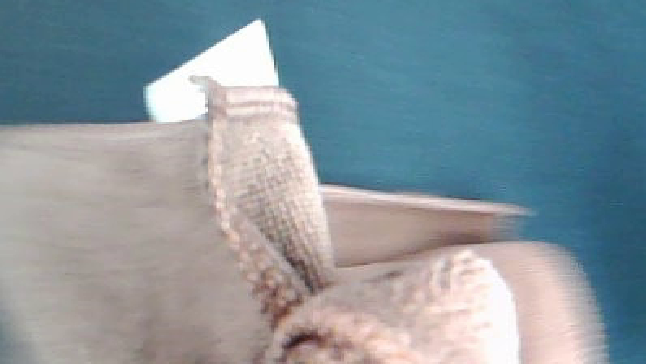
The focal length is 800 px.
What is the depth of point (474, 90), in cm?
30.7
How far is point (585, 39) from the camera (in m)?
0.339
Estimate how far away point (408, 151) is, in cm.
28.8
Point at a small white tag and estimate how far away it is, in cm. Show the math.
Position in the image: (241, 60)
Edges: (145, 102), (270, 51)
Size in the image = sqrt((270 - 145)**2 + (102 - 51)**2) = 135 px
Real size ~ 4.6 cm
Distance from the camera = focal length * real size / size in the image = 800 * 4.6 / 135 = 27.3 cm
